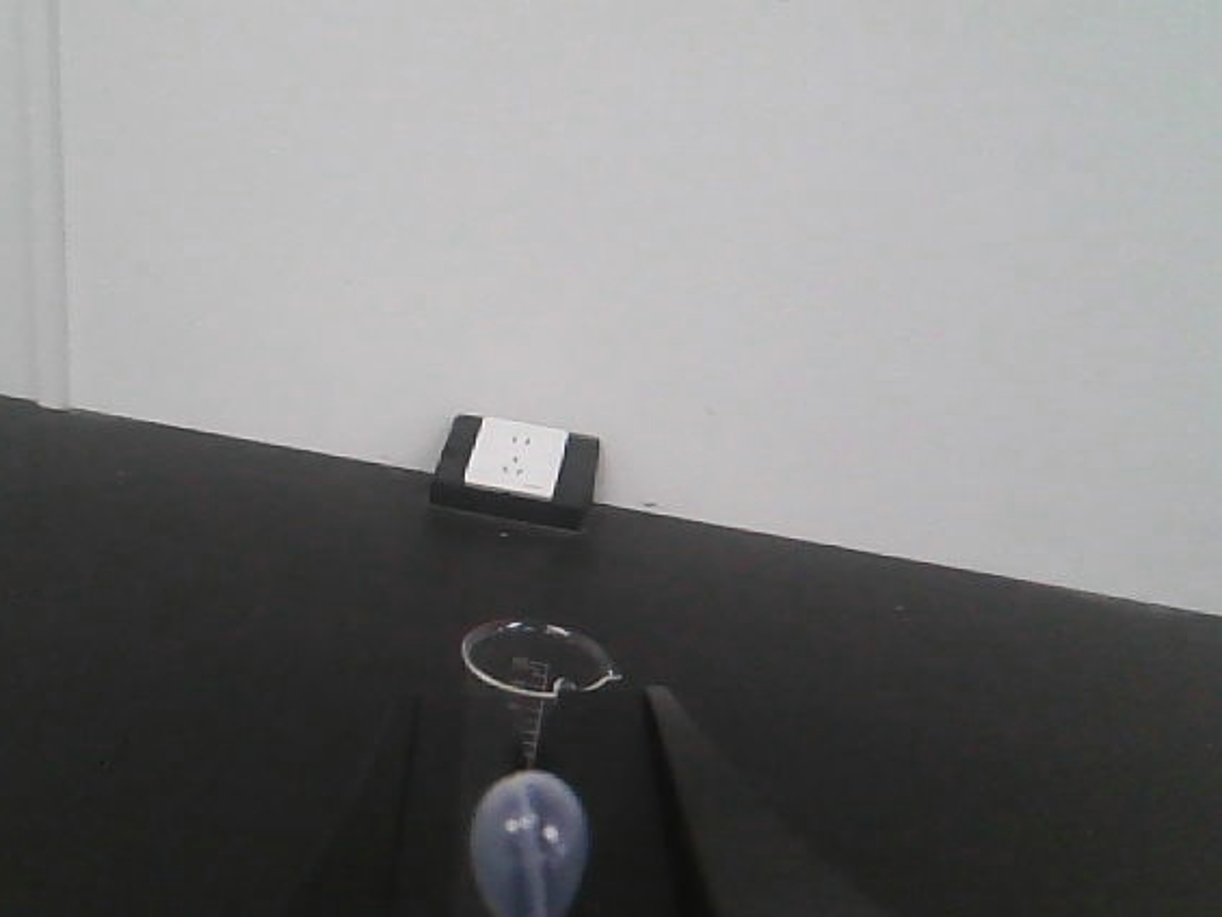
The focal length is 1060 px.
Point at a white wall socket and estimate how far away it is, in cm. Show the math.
Pixel: (517, 455)
Edge pixels: (474, 449), (561, 466)
Span in the image = √((561 − 474)² + (466 − 449)²) = 89 px
Actual span ≈ 8.3 cm
Distance = focal length × actual span ÷ span in the image = 1060 × 8.3 ÷ 89 = 98.9 cm
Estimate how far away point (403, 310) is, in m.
1.016
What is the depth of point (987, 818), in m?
0.619
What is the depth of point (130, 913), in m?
0.464
